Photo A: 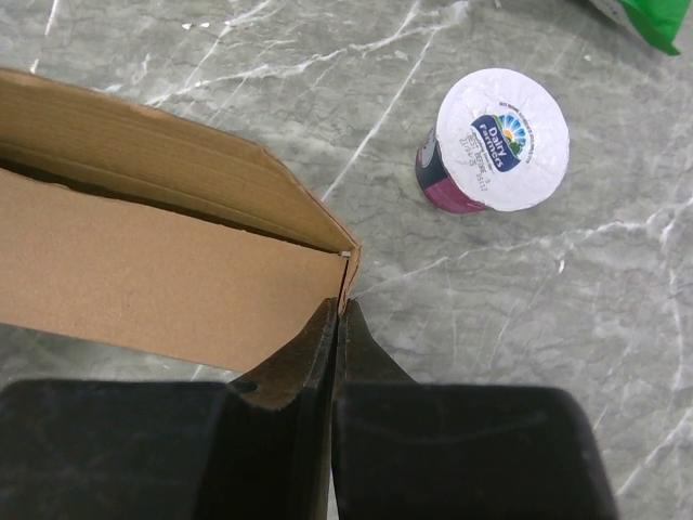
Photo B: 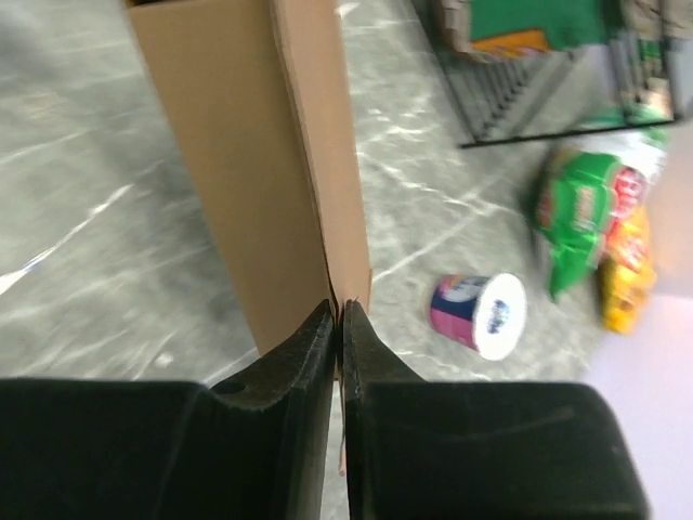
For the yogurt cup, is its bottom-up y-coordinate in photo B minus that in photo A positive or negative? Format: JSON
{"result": "negative"}
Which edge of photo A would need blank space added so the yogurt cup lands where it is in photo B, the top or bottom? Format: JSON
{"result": "top"}
